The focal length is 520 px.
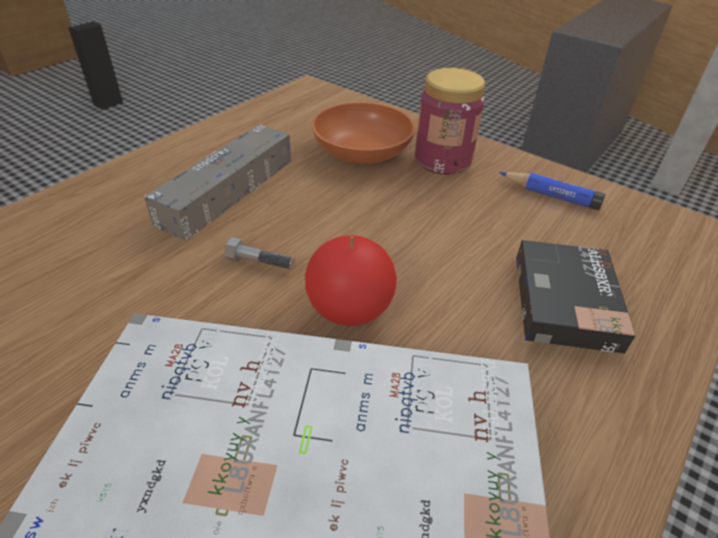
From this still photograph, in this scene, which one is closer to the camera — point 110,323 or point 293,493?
point 293,493

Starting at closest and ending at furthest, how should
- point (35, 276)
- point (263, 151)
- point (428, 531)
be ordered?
point (428, 531) < point (35, 276) < point (263, 151)

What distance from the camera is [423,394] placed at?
1.034 feet

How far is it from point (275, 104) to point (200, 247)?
315mm

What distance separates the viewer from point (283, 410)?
0.304m

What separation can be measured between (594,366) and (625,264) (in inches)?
5.46

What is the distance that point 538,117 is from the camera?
83.50 inches

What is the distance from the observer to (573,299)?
421 mm

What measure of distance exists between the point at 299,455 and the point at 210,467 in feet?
0.154

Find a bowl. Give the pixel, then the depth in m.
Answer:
(363, 131), 0.660 m

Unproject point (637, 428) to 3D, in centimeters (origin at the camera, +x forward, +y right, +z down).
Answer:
(36.1, 19.3, 11.0)

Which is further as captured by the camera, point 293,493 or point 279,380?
point 279,380

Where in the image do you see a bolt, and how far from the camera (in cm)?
(255, 255), 46.6 cm

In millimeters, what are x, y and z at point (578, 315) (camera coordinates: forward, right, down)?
(408, 172, 36)

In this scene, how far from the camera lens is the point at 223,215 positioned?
530 millimetres

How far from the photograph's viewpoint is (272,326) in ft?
1.380

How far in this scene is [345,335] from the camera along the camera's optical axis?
41.6 centimetres

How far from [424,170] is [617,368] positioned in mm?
307

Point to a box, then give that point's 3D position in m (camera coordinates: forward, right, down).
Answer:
[572, 298], at (0.422, 0.173, 0.024)

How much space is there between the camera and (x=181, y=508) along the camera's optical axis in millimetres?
260
